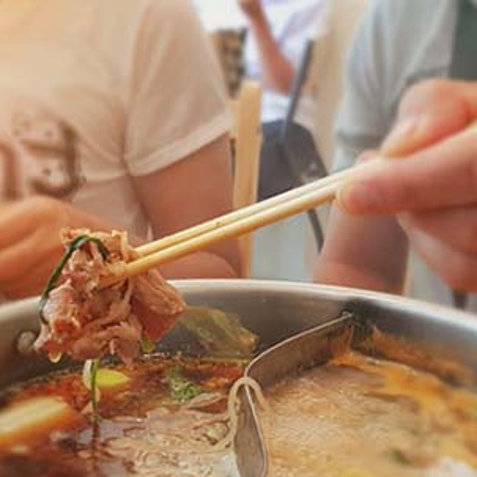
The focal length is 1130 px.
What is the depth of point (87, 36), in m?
0.603
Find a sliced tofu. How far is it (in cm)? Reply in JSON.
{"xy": [11, 425], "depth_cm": 49.3}
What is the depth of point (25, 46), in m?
0.634
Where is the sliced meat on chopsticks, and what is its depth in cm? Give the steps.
Position in the image: (103, 301)
Opposite edges: (43, 303), (181, 298)
Span in the image = √((181 - 43)² + (303 - 298)²) = 138 px
True span ≈ 5.2 cm
Distance from the camera = focal length × true span / span in the image = 1130 × 5.2 / 138 = 42.6 cm
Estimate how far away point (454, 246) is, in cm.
38.9
